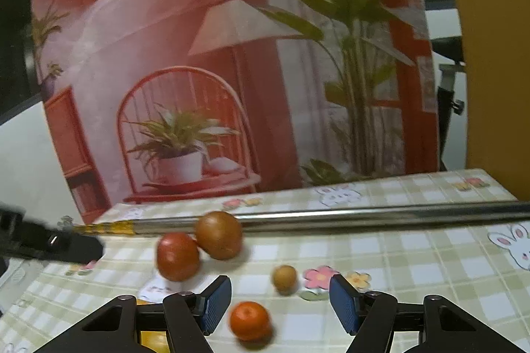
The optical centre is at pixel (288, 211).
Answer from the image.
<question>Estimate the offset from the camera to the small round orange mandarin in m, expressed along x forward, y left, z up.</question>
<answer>(0.230, 0.027, -0.093)</answer>
